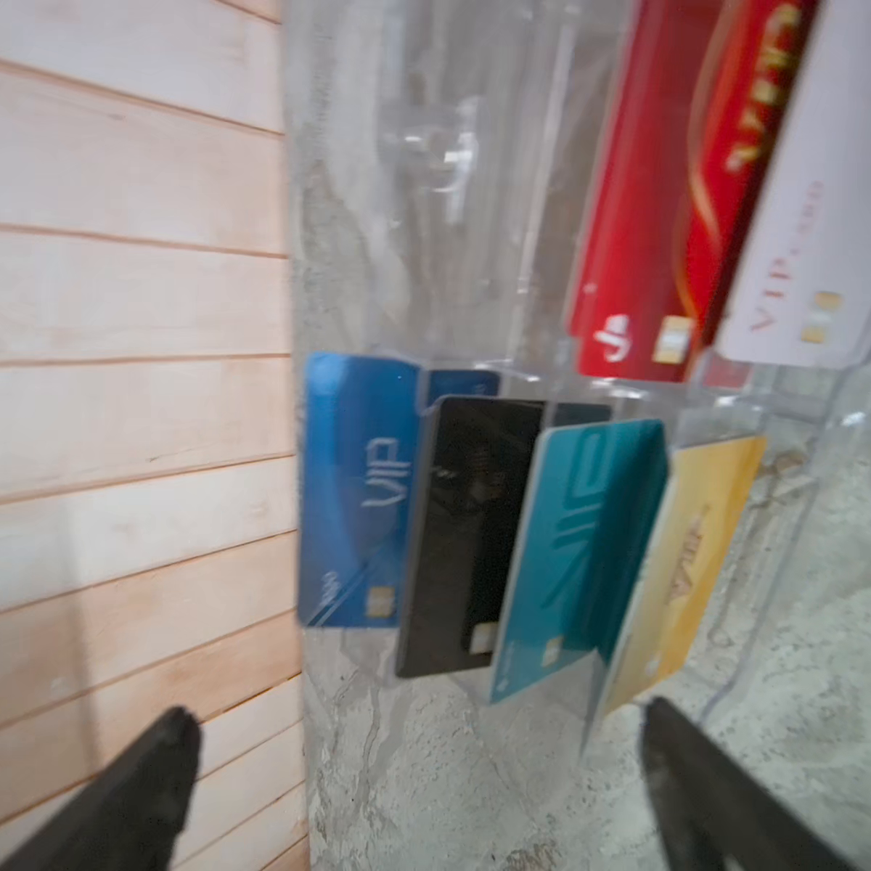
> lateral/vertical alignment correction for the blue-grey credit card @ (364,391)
Left: 0.5 in and up: 1.6 in
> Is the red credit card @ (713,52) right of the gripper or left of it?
Right
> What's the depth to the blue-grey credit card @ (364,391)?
About 5.4 in
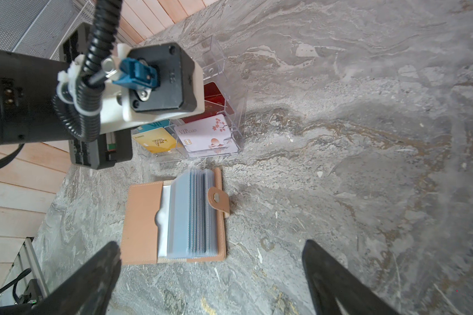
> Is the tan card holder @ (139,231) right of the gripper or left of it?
Left
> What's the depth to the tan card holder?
About 10.7 in
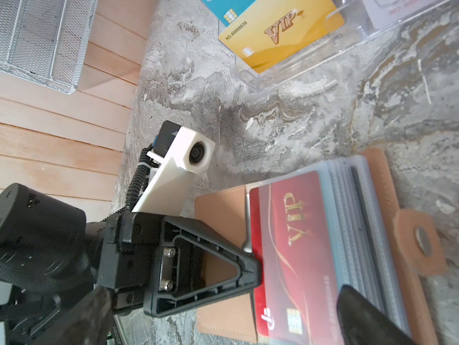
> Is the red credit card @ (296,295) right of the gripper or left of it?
Right
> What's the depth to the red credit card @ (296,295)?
About 5.2 in
